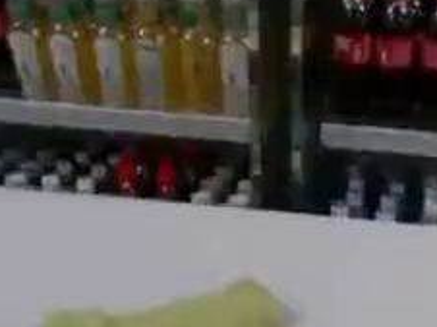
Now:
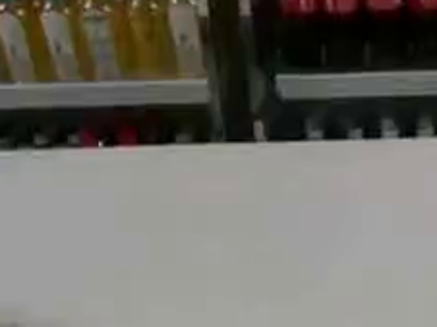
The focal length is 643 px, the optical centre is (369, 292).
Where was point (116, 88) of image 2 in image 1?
[160, 117]
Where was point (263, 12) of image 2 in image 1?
[315, 58]
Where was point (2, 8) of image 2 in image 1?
[58, 29]
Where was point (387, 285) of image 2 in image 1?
out of view
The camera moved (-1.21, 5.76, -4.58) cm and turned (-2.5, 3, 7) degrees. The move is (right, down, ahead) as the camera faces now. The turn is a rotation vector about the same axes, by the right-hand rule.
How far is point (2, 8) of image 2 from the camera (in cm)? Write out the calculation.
Same point in image 1: (58, 29)
Lens distortion: too large to triangulate
Depth ≈ 103.6 cm
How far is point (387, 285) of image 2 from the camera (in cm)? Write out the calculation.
Same point in image 1: out of view, so can't triangulate
Depth ≈ 41.5 cm
